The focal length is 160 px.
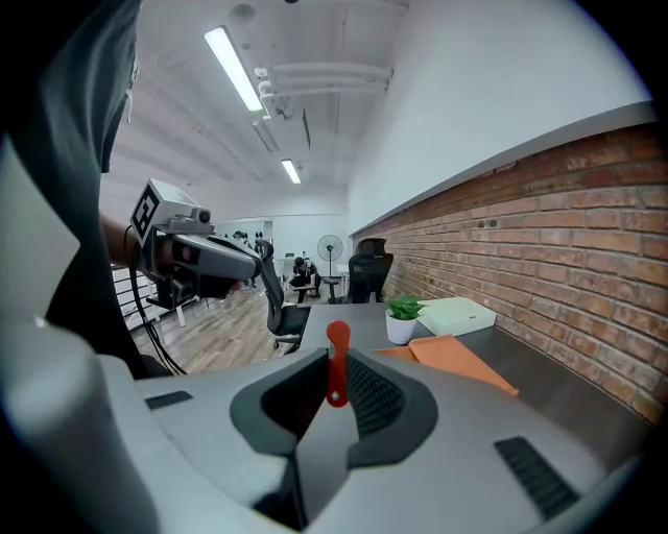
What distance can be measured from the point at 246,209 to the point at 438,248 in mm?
5516

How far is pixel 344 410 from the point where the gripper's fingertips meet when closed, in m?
0.288

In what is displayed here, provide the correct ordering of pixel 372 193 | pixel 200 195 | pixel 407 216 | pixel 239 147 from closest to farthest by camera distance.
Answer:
pixel 407 216, pixel 372 193, pixel 239 147, pixel 200 195

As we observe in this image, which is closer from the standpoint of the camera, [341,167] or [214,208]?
[341,167]

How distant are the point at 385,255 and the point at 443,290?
2.249 ft

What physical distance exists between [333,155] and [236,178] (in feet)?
11.041

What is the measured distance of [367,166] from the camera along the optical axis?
7.062 feet

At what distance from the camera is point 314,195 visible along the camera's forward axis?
4.734m

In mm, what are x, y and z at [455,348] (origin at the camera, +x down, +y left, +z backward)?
(205, -316, -327)

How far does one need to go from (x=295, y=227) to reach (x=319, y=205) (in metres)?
1.045

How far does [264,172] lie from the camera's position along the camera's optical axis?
13.132ft

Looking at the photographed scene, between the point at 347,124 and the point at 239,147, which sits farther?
the point at 239,147

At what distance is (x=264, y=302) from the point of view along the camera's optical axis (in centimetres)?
317.2

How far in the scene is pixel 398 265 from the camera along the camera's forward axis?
1.639m

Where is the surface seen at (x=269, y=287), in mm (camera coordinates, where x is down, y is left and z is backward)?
(131, 507, -1170)

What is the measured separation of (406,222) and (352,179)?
3061mm

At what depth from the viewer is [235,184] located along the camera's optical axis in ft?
14.479

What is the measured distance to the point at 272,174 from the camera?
417.6cm

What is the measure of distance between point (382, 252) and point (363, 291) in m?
0.430

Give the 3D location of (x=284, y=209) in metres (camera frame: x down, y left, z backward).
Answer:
(-1.987, 1.630, -4.758)

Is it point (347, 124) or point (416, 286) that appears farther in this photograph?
point (347, 124)

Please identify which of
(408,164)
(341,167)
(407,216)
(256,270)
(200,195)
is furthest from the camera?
(200,195)

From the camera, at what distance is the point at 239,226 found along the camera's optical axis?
4747 mm

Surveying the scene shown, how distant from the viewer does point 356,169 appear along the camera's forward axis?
3.157 meters

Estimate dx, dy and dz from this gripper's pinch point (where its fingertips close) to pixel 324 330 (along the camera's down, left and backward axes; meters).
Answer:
(0.188, 0.037, -0.505)

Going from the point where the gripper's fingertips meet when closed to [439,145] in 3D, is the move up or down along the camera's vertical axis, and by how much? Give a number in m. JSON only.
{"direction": "up", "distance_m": 0.730}

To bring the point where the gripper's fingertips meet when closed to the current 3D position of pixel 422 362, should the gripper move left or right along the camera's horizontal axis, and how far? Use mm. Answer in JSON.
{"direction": "right", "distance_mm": 208}
